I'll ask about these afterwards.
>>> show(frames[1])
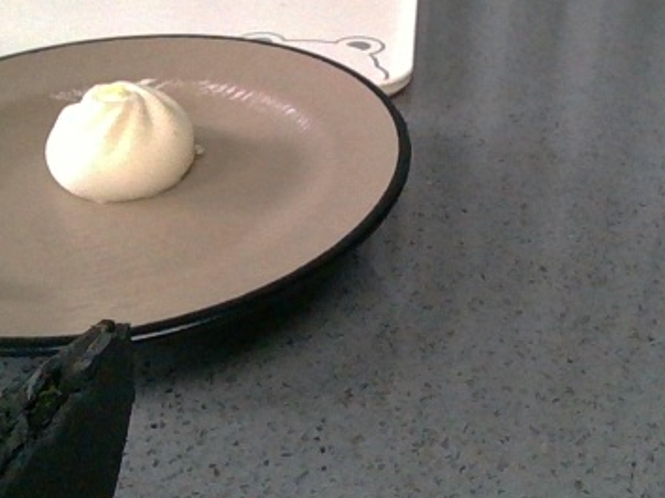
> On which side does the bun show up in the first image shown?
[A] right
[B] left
[B] left
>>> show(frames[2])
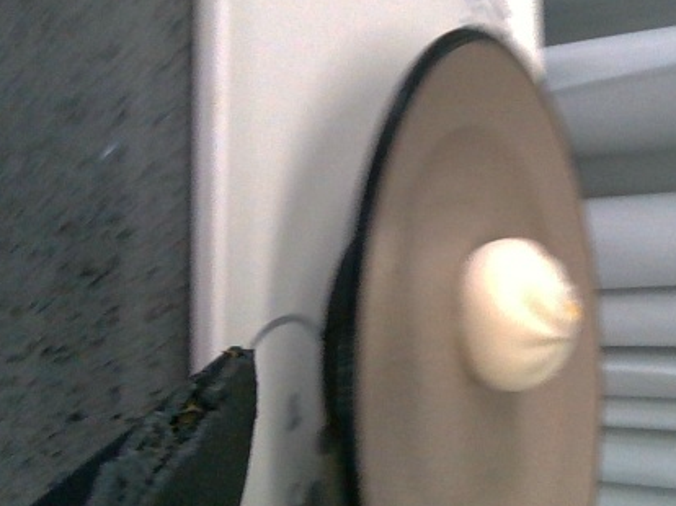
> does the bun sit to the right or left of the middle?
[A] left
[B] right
[B] right
